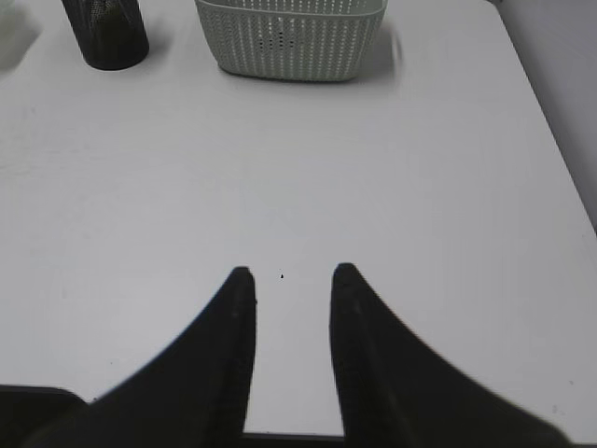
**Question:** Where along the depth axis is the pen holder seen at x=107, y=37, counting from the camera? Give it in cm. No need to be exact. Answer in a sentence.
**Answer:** Looking through the camera, the pen holder seen at x=107, y=37 is about 49 centimeters away.

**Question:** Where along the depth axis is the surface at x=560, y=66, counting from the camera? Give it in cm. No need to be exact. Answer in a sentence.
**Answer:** Looking through the camera, the surface at x=560, y=66 is about 51 centimeters away.

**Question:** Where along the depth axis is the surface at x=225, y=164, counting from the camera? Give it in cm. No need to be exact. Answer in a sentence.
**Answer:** Looking through the camera, the surface at x=225, y=164 is about 43 centimeters away.

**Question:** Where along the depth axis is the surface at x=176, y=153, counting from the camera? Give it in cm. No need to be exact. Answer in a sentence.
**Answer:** Looking through the camera, the surface at x=176, y=153 is about 44 centimeters away.

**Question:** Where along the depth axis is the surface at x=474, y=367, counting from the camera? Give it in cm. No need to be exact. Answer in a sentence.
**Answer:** Looking through the camera, the surface at x=474, y=367 is about 33 centimeters away.

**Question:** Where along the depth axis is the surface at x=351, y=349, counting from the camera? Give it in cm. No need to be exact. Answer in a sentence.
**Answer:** Looking through the camera, the surface at x=351, y=349 is about 9 centimeters away.

